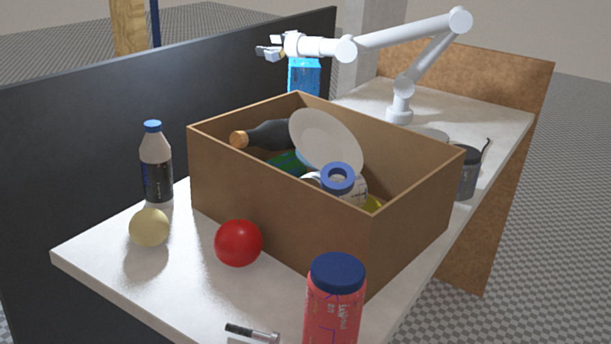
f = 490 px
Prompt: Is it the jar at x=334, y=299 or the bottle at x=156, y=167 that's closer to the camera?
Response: The jar.

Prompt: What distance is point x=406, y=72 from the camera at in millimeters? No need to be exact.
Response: 1341 millimeters.

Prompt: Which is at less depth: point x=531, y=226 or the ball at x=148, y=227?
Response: The ball at x=148, y=227.

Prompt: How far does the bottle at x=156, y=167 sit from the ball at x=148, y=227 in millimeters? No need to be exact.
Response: 137 millimeters.

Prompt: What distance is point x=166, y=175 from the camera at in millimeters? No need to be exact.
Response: 921 millimeters.

